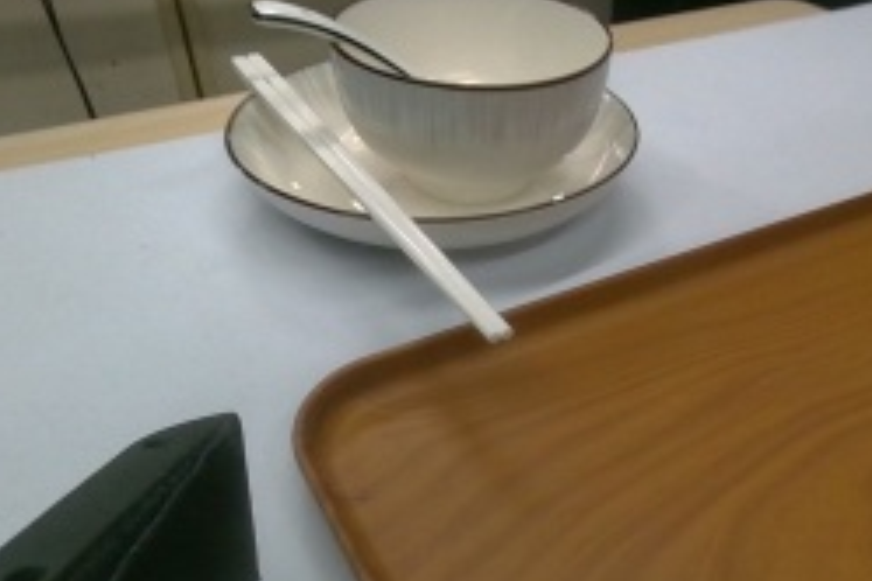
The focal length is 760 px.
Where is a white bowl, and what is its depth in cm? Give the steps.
Pixel: (474, 124)
Edges: (341, 94), (600, 94)
Apparent size = 600 - 341 = 259 px
Physical size ≈ 10.0 cm
Depth = focal length × physical size / apparent size = 760 × 10.0 / 259 = 29.3 cm
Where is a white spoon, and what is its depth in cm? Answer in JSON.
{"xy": [278, 15], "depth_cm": 27.2}
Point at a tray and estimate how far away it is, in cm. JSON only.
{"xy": [618, 488], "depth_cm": 21.9}
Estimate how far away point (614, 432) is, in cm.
23.5
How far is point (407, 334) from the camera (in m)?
0.276
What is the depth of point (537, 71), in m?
0.340
